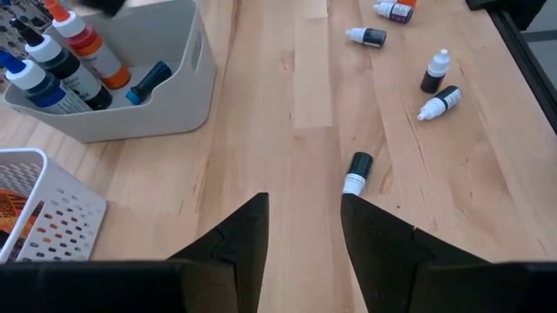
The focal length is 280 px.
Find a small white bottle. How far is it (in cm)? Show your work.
Location: (447, 98)
Endpoints: (418, 118), (460, 90)
Size in the image = sqrt((460 - 418)^2 + (118 - 90)^2) = 50 px
Real size: about 4.9 cm
Depth = focal length * real size / size in the image = 280 * 4.9 / 50 = 27.4 cm
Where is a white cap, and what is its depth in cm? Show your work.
Location: (28, 78)
Endpoints: (16, 85), (36, 63)
Size in the image = sqrt((36 - 16)^2 + (85 - 63)^2) = 30 px
Real size: about 2.8 cm
Depth = focal length * real size / size in the image = 280 * 2.8 / 30 = 26.1 cm
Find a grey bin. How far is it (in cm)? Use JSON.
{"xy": [155, 33], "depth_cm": 35.5}
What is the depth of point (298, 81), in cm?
34.1
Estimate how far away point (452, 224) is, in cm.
23.3
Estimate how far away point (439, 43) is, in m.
0.336
